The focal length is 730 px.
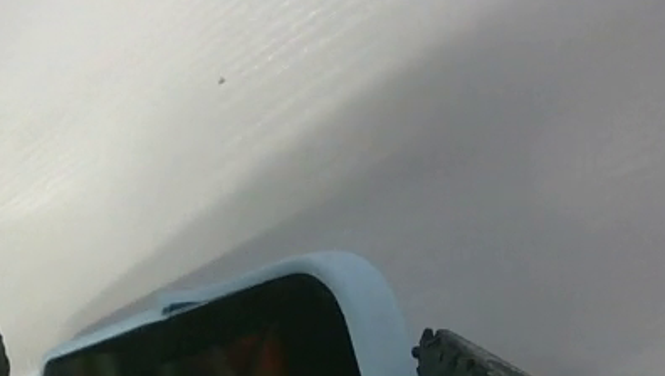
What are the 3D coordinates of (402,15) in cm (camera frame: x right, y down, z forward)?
(1.6, -4.0, 18.2)

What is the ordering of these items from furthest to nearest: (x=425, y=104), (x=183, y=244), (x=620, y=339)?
(x=183, y=244)
(x=425, y=104)
(x=620, y=339)

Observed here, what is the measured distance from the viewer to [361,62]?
0.610ft

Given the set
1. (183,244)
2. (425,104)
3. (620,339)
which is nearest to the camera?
(620,339)

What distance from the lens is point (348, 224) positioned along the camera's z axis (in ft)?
0.607

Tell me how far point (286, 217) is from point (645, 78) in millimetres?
87

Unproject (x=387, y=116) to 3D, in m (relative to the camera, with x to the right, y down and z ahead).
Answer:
(0.012, -0.017, 0.182)

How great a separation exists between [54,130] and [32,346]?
2.98 inches

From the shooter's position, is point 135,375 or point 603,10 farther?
point 135,375

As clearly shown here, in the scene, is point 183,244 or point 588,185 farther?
point 183,244

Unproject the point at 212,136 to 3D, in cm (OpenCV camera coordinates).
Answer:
(-3.4, -1.4, 20.6)

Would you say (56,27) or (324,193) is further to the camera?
(56,27)

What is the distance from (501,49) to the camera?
0.171 meters

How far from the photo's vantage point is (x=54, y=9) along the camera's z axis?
23.9 centimetres

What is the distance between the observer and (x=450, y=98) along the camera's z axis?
0.576 ft

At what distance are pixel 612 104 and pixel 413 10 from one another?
0.163ft

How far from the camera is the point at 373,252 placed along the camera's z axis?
0.182m

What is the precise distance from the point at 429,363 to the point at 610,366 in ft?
0.131

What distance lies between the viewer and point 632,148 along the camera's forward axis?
15.8 centimetres

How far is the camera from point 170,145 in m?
0.213

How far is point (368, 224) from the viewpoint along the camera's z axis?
0.599ft

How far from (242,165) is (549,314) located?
0.087m

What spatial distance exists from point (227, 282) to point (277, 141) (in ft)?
0.132
